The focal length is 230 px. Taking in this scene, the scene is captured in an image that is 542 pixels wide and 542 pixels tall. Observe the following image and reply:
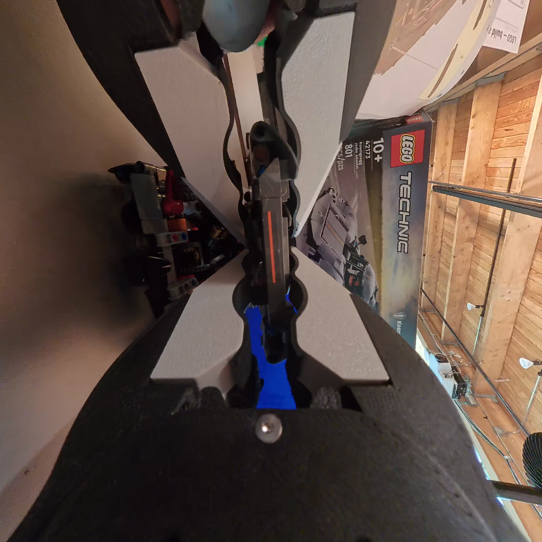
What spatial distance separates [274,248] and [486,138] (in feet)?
16.351

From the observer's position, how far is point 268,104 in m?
0.382

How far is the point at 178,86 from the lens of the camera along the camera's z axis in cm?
7.6

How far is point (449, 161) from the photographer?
180.66 inches

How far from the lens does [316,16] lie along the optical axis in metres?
0.070

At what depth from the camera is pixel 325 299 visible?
0.091 meters

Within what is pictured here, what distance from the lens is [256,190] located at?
0.334 feet

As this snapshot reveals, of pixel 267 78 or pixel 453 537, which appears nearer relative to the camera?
pixel 453 537

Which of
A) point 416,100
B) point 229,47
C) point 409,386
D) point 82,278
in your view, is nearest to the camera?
point 409,386

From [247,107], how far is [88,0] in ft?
1.289

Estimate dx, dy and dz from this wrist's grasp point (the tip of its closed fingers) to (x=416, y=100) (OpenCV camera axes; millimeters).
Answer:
(174, -189, 121)

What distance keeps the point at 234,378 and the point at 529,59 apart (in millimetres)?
4638

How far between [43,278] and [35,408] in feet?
0.191

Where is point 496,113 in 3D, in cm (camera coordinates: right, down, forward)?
(320.8, -224.0, 323.6)

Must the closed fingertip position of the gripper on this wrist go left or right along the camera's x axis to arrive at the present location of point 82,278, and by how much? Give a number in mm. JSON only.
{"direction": "left", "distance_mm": 103}

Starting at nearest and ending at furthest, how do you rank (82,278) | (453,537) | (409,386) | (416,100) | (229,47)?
1. (453,537)
2. (409,386)
3. (229,47)
4. (82,278)
5. (416,100)

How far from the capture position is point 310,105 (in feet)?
0.286

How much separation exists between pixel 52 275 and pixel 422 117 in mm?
419

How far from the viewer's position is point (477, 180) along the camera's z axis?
11.848 feet

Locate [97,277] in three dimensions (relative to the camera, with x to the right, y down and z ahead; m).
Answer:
(-0.100, 0.004, 0.131)

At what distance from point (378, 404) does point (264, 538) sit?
3.6 cm

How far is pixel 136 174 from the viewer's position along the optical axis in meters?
0.119

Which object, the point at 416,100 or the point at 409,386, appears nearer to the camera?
the point at 409,386

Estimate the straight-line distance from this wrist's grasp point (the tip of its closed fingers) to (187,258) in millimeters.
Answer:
64

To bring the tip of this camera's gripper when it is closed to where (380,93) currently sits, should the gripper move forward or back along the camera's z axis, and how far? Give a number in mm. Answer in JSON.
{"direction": "forward", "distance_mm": 83}

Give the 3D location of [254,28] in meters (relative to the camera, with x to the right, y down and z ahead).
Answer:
(-0.006, -0.091, 0.085)
